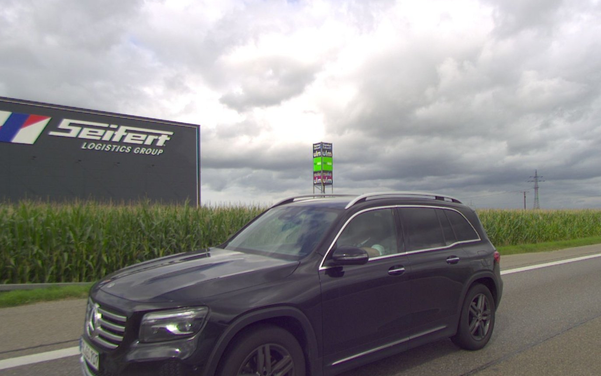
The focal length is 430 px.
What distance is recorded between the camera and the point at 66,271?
10.9 metres

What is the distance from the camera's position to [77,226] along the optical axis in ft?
36.1

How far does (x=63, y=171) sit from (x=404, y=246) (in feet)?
183

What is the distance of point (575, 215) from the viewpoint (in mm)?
32202

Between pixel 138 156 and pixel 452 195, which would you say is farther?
pixel 138 156

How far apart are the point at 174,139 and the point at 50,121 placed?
1483 cm

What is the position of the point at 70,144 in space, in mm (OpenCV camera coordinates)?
(-26955, -4869, 52411)

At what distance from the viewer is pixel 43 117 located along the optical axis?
50.7 m

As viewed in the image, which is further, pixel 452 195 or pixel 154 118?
pixel 154 118

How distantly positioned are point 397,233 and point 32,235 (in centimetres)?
940

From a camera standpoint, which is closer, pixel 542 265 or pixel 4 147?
pixel 542 265

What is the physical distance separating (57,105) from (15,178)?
30.5 ft

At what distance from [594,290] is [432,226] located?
5.68 meters

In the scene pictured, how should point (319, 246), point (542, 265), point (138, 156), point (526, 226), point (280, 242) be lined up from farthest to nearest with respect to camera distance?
point (138, 156)
point (526, 226)
point (542, 265)
point (319, 246)
point (280, 242)

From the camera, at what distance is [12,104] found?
161 ft

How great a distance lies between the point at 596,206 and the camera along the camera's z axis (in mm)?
39851

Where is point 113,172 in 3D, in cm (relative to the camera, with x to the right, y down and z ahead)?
(-2324, -187, 5523)

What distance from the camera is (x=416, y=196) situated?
14.9 feet

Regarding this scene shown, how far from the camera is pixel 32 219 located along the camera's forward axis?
10390 mm

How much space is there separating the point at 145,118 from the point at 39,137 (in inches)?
490

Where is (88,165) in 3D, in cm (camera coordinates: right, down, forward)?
(-2552, -247, 5341)

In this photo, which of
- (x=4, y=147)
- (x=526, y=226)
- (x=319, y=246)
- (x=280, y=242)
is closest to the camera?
(x=280, y=242)

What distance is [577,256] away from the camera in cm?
1390
